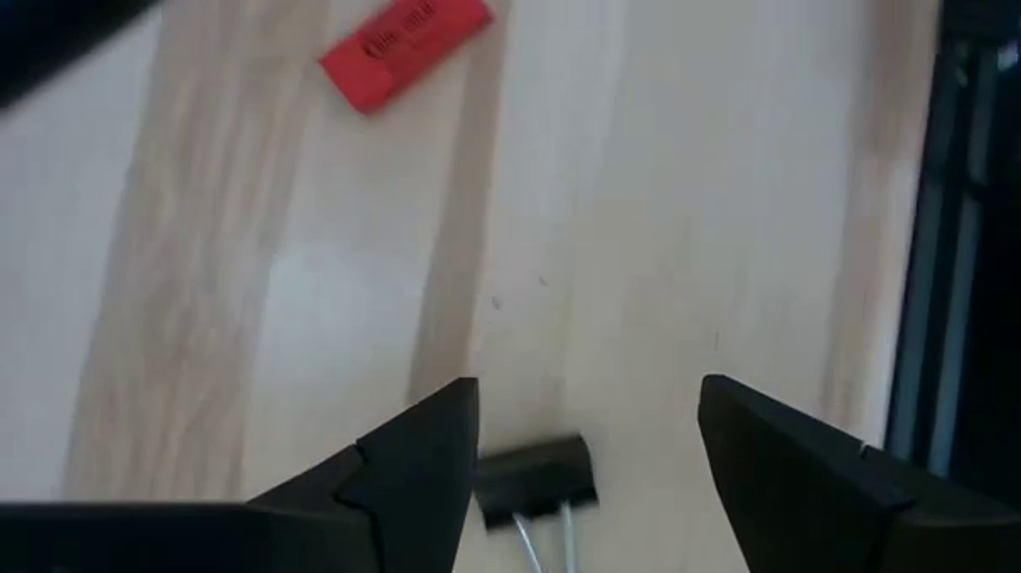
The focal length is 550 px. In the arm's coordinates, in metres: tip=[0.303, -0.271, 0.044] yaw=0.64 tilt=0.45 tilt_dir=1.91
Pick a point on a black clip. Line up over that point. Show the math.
Black clip: pixel (536, 481)
Spot straight below the gripper: (556, 389)
Error right in the picture: about -0.006 m
Error up in the picture: about -0.026 m
Picture right, in the arm's axes = (cos(yaw), sin(yaw)) = (cos(0.64), sin(0.64)) = (0.802, 0.597)
Picture up, in the arm's axes = (-sin(yaw), cos(yaw)) = (-0.597, 0.802)
Move = error right * picture right + error up * picture up = -0.006 * (0.802, 0.597) + (-0.026) * (-0.597, 0.802) = (0.011, -0.024) m
Goal = tip + move = (0.303, -0.271) + (0.011, -0.024) = (0.314, -0.295) m
Length of the move = sqrt(0.011^2 + (-0.024)^2) = 0.026 m
Lined up already (within 0.02 m)? 0.026 >= 0.02, so no
